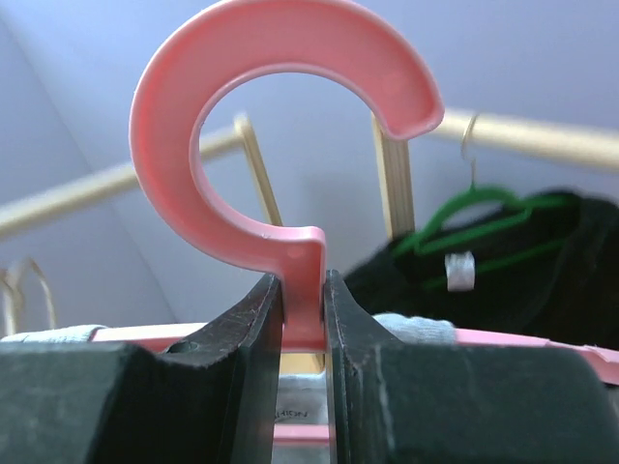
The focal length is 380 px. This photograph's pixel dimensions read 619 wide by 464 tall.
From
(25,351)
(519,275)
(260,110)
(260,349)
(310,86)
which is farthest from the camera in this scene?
(260,110)

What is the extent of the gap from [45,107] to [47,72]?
0.068 m

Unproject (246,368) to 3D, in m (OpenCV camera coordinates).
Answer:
(-0.012, 0.024, 0.065)

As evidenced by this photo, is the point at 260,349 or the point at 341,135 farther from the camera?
the point at 341,135

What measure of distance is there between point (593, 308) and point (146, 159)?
1.989 feet

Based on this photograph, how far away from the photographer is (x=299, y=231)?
0.118 m

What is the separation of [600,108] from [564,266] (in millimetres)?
234

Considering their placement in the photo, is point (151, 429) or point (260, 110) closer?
point (151, 429)

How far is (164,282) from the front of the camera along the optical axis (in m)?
1.034

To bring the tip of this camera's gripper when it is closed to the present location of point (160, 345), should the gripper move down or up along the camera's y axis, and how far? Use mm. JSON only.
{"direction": "down", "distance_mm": 28}

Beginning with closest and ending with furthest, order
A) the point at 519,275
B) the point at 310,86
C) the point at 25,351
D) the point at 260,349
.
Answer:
1. the point at 25,351
2. the point at 260,349
3. the point at 519,275
4. the point at 310,86

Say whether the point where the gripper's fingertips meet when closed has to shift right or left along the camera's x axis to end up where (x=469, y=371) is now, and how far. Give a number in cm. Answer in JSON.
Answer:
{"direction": "right", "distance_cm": 1.8}

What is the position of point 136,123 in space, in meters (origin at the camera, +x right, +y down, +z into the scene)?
(-0.042, -0.025, 0.088)

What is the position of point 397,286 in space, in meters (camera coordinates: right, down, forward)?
(0.094, 0.066, 0.443)

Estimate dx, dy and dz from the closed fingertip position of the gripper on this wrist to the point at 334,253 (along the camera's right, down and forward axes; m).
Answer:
(0.041, 0.031, 0.648)

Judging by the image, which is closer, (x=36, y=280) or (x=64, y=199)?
(x=64, y=199)

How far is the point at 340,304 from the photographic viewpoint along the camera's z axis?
10.2 cm

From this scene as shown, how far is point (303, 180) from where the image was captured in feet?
2.364

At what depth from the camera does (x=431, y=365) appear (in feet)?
0.107

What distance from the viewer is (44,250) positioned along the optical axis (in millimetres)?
756

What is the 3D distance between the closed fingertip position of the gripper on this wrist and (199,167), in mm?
67

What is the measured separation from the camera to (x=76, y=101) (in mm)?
773

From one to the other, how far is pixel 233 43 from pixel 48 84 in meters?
0.903

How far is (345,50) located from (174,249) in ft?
3.085

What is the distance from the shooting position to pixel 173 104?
8.7 cm

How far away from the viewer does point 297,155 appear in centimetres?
69.4
